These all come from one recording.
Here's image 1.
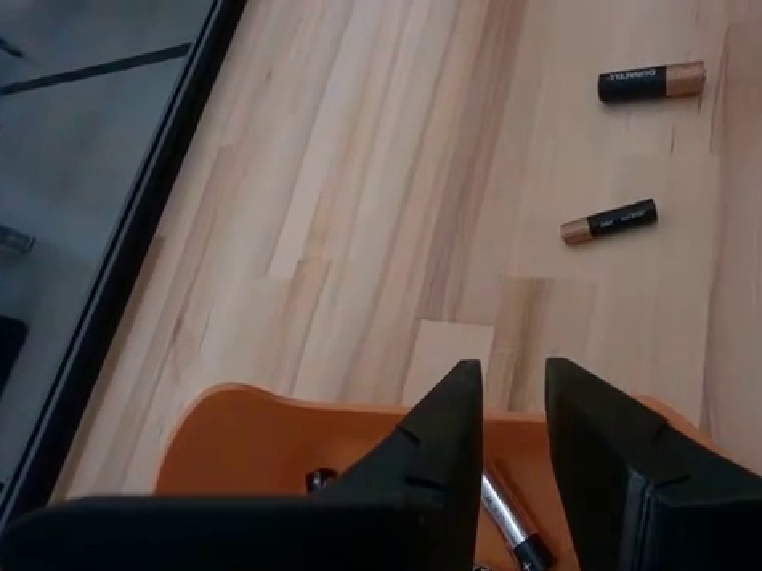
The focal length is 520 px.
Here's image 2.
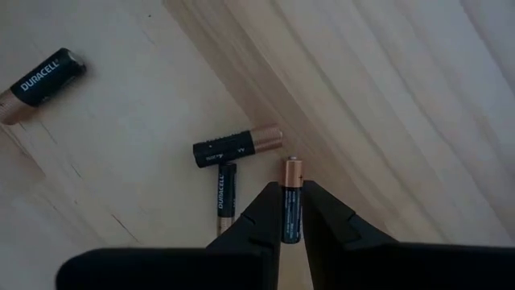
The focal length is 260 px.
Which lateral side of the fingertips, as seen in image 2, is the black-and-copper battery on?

Left.

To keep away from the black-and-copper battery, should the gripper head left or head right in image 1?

Left.

